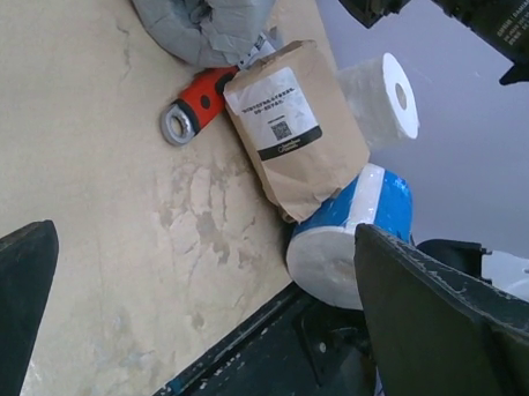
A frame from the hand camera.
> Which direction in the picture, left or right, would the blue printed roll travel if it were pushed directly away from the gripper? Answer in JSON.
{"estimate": "right"}
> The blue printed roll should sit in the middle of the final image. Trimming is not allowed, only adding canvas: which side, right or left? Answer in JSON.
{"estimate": "right"}
